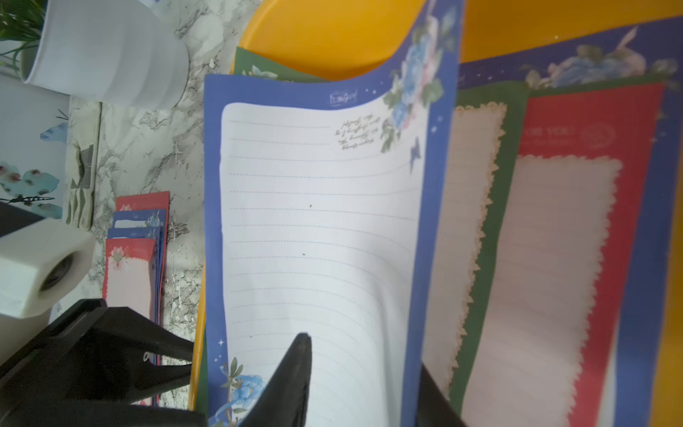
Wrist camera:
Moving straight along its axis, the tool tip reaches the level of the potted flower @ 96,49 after 19.6 centimetres.
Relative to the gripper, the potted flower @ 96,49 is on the left.
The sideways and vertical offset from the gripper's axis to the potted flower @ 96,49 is 23.2 centimetres to the left and 11.5 centimetres up.
